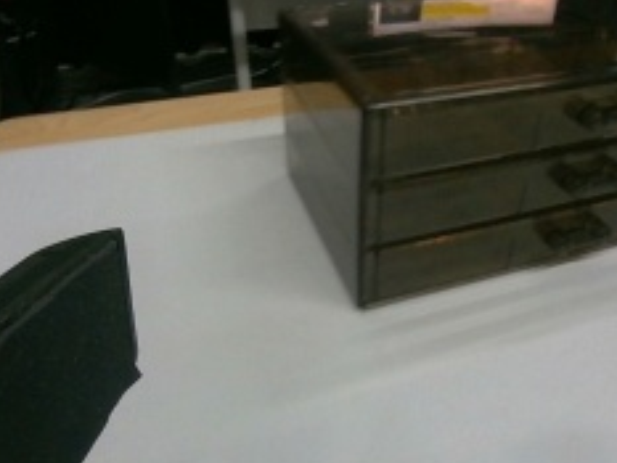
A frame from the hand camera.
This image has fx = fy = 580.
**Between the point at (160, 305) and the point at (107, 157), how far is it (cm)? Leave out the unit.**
15.4

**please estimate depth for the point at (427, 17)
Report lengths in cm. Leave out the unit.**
29.9

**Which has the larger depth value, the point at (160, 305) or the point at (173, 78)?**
point at (173, 78)

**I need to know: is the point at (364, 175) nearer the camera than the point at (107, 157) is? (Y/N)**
Y.

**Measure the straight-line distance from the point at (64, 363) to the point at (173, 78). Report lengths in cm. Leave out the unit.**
172.2

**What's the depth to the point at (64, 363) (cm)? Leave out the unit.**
7.3

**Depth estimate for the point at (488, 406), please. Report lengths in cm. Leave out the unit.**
22.7

